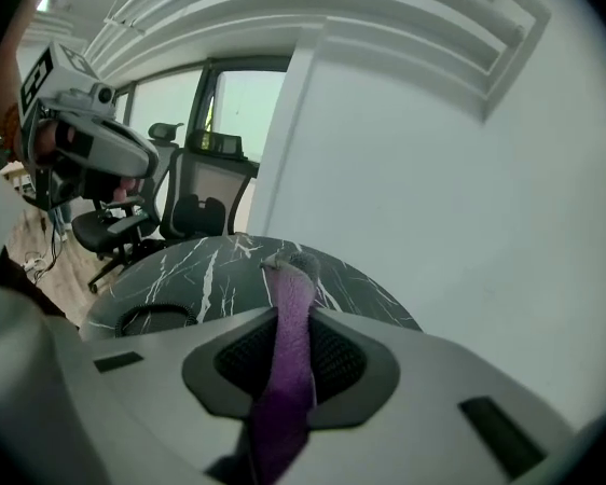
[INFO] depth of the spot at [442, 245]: 656 millimetres
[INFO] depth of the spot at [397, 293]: 807 millimetres
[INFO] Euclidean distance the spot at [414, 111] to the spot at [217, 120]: 1431 millimetres
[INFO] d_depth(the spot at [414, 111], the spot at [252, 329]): 430 millimetres
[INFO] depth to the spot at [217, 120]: 1063 millimetres
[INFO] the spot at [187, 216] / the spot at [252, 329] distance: 1027 millimetres
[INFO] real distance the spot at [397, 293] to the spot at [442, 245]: 340 millimetres
